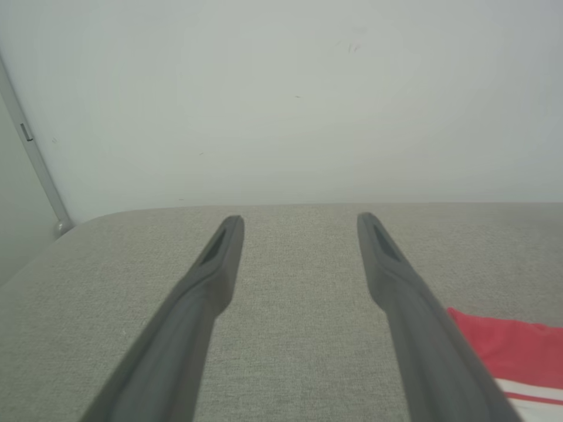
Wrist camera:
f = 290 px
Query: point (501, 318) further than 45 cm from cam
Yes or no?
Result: No.
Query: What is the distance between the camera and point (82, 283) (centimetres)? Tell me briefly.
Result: Roughly 35.8 cm from the viewpoint.
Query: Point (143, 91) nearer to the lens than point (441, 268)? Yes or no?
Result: No.
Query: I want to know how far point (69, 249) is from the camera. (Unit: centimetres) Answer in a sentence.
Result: Point (69, 249) sits about 43.2 cm away.
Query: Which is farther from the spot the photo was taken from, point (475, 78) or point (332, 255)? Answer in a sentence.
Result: Point (475, 78) is further away.
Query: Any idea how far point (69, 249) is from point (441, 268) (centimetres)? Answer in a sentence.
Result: It's about 50.0 cm.
